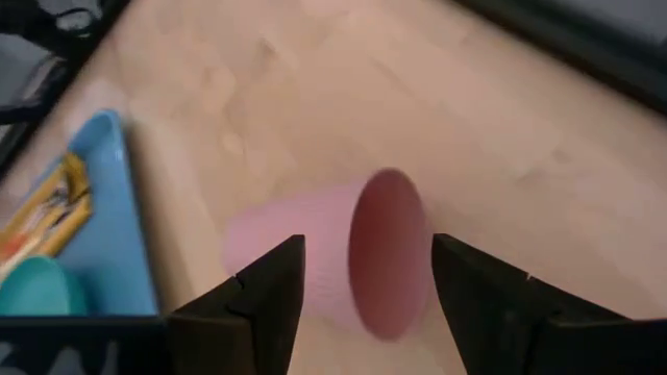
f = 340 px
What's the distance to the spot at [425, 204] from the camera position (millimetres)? 211 mm.
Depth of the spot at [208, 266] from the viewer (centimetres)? 29.3 cm.
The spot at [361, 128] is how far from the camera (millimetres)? 255 mm.
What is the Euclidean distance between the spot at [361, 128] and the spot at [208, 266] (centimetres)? 17.6 cm.
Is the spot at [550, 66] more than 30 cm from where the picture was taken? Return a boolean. False
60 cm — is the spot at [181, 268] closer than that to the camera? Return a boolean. True
